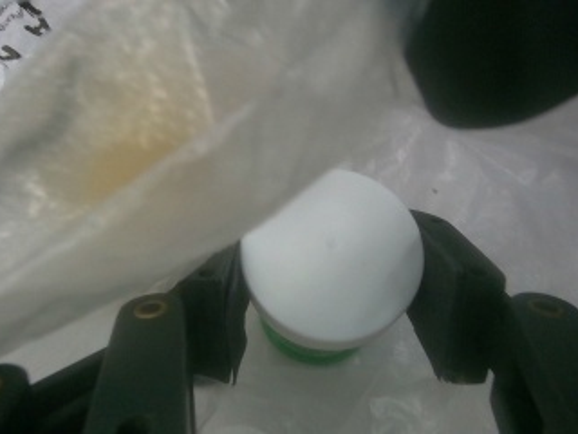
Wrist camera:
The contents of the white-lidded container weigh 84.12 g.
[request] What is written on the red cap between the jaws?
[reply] The cap between the jaws is white, not red, and no writing is visible on it.
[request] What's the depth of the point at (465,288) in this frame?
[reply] 70 mm
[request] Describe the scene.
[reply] A dark two-fingered gripper is positioned around a round white lid with a bit of green beneath it. Translucent plastic covers the upper left, with something yellowish showing through it. The surface below is pale and looks covered in plastic, and a dark object sits at the upper right.
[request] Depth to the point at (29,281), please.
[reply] 104 mm
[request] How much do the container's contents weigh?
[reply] The contents of the white-lidded container weigh 84.12 g.
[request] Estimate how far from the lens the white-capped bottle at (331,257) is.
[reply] 81 mm
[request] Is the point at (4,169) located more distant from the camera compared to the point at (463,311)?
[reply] Yes
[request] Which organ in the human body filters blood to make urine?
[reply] The kidney
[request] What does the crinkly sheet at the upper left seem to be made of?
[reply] It seems to be made of thin, translucent plastic.
